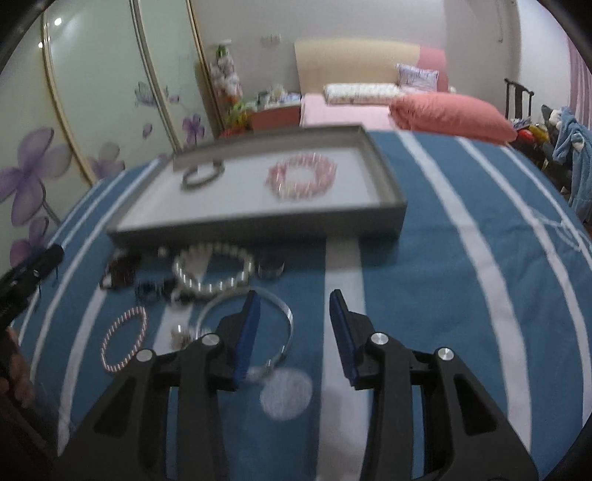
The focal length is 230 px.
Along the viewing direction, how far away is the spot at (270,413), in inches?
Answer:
Around 4.1 inches.
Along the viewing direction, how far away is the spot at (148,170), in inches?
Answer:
15.9 inches from the camera.
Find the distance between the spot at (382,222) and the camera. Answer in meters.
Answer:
Its depth is about 0.166 meters.
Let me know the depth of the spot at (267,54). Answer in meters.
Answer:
It's about 1.553 meters away.
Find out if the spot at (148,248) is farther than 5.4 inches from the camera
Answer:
yep
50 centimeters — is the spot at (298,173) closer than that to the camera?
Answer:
yep
